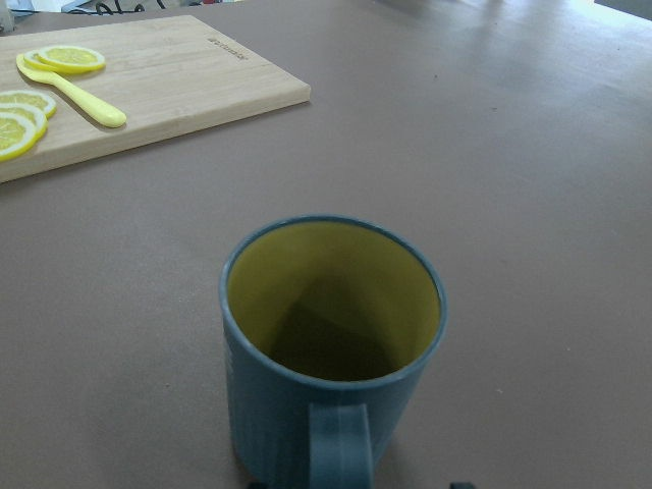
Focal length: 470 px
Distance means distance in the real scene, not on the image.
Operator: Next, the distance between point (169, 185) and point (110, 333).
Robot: ~14.1 centimetres
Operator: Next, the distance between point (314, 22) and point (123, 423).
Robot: ~65.0 centimetres
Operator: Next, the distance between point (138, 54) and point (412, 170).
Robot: ~31.2 centimetres
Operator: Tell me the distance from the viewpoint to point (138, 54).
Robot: ~49.5 centimetres
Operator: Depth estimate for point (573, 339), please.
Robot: ~29.8 centimetres
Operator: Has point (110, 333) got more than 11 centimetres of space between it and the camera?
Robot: yep
